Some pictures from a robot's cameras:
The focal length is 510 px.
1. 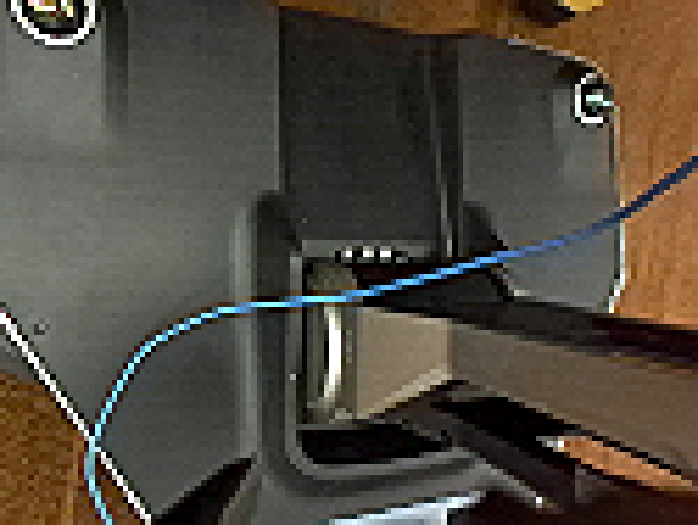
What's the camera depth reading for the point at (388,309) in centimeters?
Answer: 31.2 cm
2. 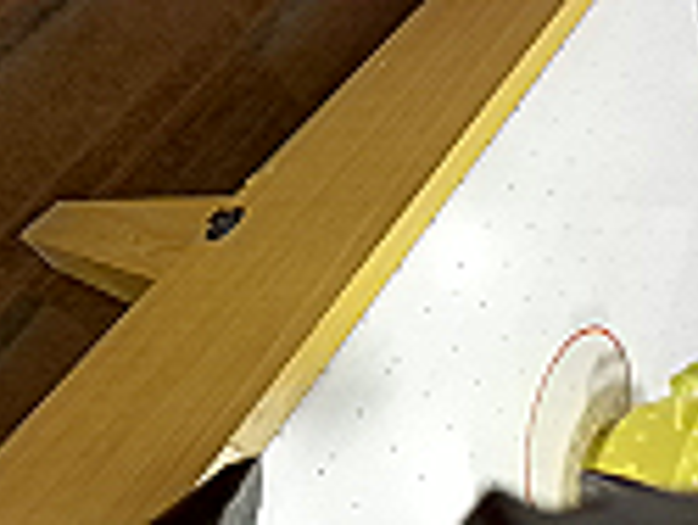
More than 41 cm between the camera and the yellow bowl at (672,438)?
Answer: no
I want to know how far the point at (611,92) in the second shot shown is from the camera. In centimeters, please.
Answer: 30.4 cm
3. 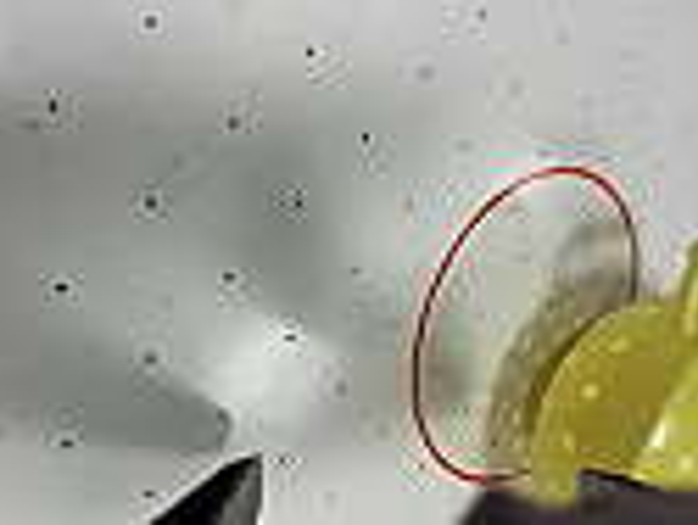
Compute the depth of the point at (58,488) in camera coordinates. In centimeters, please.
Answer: 11.1 cm
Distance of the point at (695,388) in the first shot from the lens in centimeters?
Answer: 16.2 cm
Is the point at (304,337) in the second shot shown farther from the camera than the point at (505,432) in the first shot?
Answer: no
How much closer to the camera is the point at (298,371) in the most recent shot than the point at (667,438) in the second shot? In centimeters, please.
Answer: 12.9 cm
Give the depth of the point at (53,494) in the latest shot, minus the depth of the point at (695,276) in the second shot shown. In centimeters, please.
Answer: -30.1 cm
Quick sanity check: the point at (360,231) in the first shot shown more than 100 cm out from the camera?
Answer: no
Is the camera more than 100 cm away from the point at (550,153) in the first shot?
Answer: no
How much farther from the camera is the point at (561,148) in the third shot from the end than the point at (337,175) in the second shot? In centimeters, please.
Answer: 33.8 cm
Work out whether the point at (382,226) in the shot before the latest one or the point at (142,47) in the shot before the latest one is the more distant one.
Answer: the point at (142,47) in the shot before the latest one
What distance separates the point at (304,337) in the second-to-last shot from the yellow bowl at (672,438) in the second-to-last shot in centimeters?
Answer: 22.2 cm
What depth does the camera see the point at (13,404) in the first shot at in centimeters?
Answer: 60.6 cm
